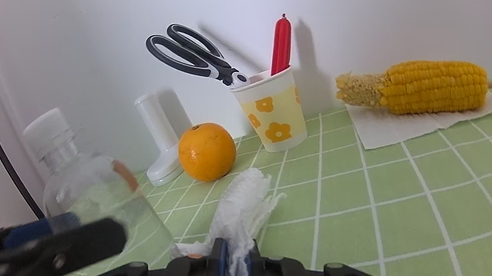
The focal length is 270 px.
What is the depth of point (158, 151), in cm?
43.7
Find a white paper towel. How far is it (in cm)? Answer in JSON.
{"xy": [379, 129], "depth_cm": 22.1}
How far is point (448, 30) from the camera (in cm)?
20.6
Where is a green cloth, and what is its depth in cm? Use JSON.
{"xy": [428, 214], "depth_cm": 12.9}
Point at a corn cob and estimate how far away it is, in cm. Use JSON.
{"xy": [413, 86], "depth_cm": 19.2}
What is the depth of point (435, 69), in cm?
17.3
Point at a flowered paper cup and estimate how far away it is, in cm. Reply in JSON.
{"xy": [269, 100], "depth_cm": 24.9}
